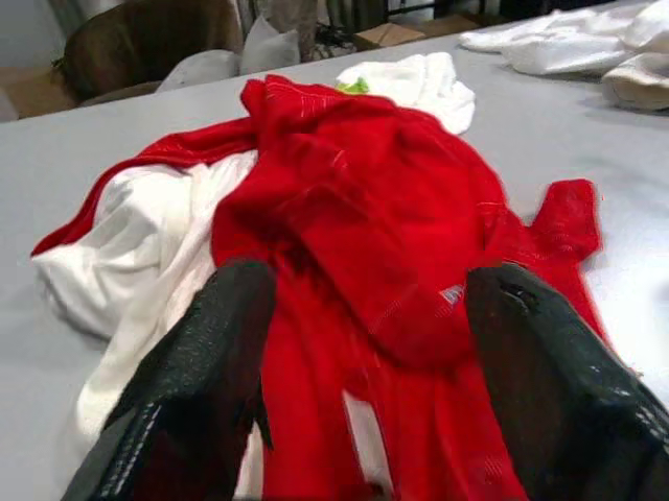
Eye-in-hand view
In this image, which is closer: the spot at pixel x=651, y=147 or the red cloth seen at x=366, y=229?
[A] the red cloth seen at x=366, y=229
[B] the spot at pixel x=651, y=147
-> [A] the red cloth seen at x=366, y=229
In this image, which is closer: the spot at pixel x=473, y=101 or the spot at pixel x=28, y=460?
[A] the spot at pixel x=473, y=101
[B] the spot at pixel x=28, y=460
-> [B] the spot at pixel x=28, y=460
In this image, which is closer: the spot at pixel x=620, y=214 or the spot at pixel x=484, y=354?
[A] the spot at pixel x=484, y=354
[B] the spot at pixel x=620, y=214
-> [A] the spot at pixel x=484, y=354
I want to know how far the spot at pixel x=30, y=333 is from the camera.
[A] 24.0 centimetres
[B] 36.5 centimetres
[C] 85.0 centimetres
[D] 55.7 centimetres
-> [A] 24.0 centimetres
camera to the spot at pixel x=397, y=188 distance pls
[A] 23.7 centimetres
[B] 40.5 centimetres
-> [A] 23.7 centimetres
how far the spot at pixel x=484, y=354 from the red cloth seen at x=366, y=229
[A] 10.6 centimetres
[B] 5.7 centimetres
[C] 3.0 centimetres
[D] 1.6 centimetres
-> [A] 10.6 centimetres
